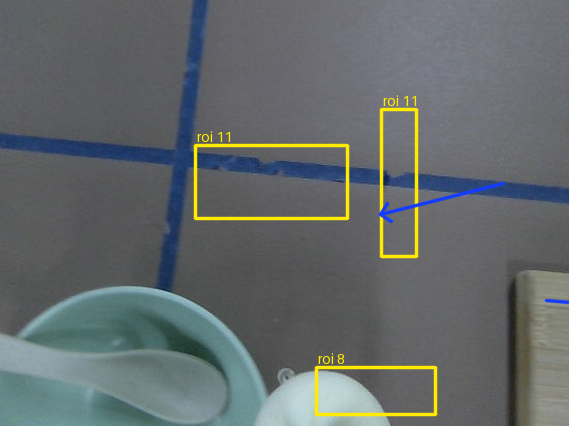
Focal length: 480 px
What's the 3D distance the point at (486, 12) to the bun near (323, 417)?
That's roughly 27.6 cm.
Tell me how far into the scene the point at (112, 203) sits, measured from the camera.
The camera is 29.2 cm from the point at (112, 203).
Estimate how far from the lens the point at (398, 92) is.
Estimated at 30.3 cm.
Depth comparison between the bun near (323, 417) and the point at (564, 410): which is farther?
The point at (564, 410) lies farther out.
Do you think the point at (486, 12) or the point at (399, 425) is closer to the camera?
The point at (399, 425) is closer to the camera.
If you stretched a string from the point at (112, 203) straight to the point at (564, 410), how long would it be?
Looks like 28.0 cm.
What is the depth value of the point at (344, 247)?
Somewhere near 28.7 cm.
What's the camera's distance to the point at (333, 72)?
30.6 cm.
